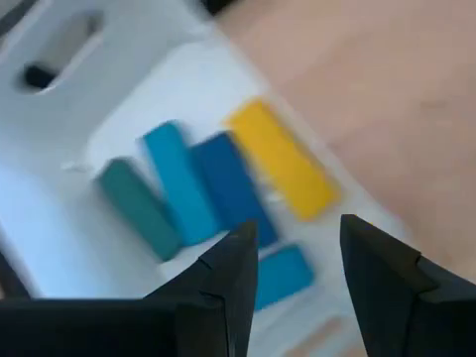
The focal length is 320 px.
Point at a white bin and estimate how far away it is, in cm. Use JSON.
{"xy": [159, 70], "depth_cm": 22.1}
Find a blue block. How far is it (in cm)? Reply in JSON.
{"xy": [223, 169], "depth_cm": 19.4}
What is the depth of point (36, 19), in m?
0.15
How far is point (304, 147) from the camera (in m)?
0.20
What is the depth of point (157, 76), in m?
0.22
